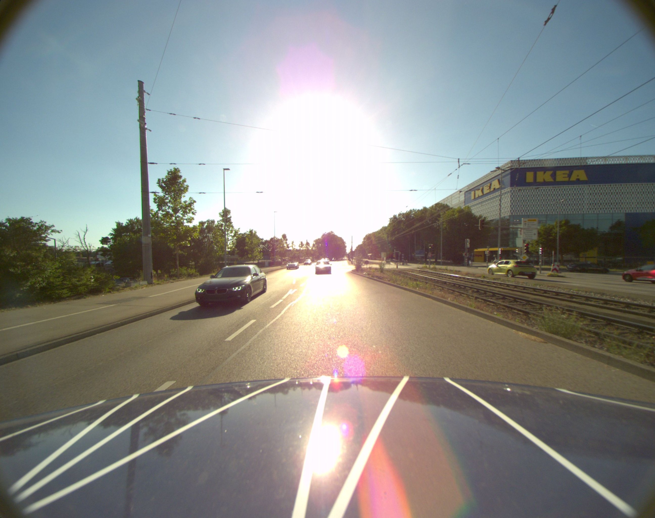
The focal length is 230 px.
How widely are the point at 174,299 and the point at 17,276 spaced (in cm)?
443

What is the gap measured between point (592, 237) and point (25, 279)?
270 ft

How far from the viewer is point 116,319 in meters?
6.80

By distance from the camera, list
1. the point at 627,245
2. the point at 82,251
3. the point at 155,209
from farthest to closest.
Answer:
the point at 627,245 → the point at 155,209 → the point at 82,251

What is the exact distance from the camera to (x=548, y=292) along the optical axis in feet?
37.4

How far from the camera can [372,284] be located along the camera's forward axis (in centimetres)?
1288

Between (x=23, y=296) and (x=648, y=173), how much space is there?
124m

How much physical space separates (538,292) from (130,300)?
61.6ft

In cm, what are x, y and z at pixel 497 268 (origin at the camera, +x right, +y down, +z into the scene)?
(1452, 58, 1981)

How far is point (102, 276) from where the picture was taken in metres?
10.9

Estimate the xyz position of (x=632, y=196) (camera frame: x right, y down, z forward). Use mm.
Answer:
(90551, -19453, 68576)

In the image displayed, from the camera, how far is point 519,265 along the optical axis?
699 inches

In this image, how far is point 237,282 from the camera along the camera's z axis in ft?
28.2

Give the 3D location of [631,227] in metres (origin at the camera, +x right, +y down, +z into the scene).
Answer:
(77.22, -8.61, 58.61)

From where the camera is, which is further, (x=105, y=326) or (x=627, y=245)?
(x=627, y=245)

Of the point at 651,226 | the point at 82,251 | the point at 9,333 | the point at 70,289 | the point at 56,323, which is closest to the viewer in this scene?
the point at 9,333

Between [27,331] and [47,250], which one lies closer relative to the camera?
[27,331]

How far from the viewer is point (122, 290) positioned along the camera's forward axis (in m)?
11.7

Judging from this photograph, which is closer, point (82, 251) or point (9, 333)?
point (9, 333)

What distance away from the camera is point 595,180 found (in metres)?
69.2

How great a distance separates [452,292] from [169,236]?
1951 centimetres

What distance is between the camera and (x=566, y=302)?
8832 mm

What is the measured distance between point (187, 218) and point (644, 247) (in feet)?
384
